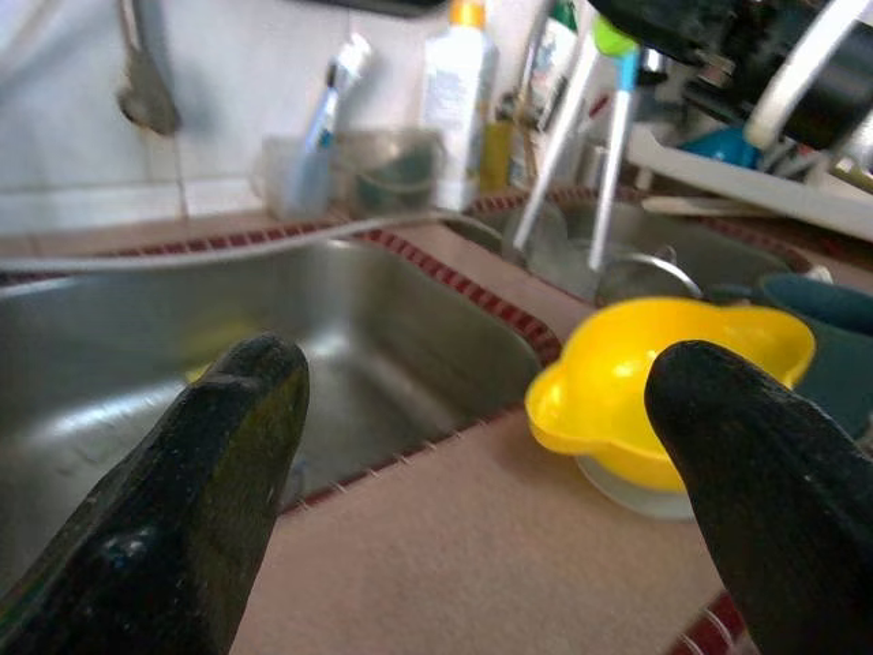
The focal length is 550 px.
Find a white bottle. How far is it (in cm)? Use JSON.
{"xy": [459, 55], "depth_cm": 59.3}
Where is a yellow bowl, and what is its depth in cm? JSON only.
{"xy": [587, 410], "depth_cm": 30.2}
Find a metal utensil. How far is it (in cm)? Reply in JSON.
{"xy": [146, 105], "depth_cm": 44.1}
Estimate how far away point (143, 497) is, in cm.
5.9
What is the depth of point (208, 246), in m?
0.519
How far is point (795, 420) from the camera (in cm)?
7.2
